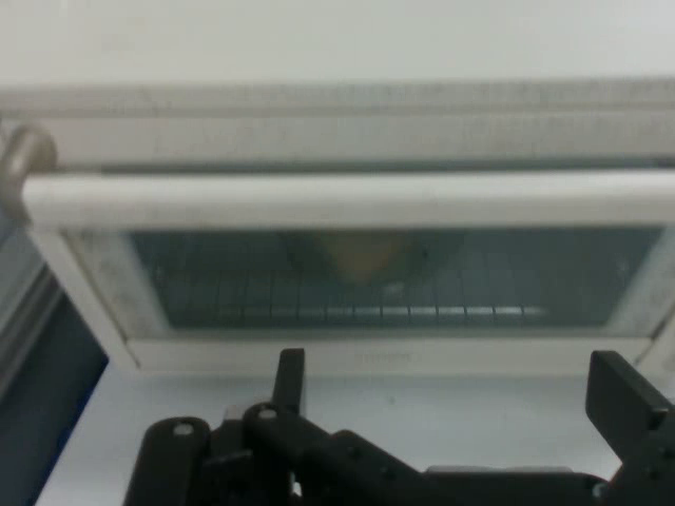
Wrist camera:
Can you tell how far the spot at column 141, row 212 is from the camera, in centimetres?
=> Close to 30.6 cm.
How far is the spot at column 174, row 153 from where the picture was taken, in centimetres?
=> It's about 32.5 cm away.
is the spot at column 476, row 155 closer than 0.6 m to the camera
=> yes
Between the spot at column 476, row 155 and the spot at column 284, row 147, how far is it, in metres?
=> My estimate is 0.098 m.
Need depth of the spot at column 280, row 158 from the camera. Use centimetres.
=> Somewhere near 32.8 cm.
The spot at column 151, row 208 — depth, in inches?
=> The spot at column 151, row 208 sits about 12.0 in away.
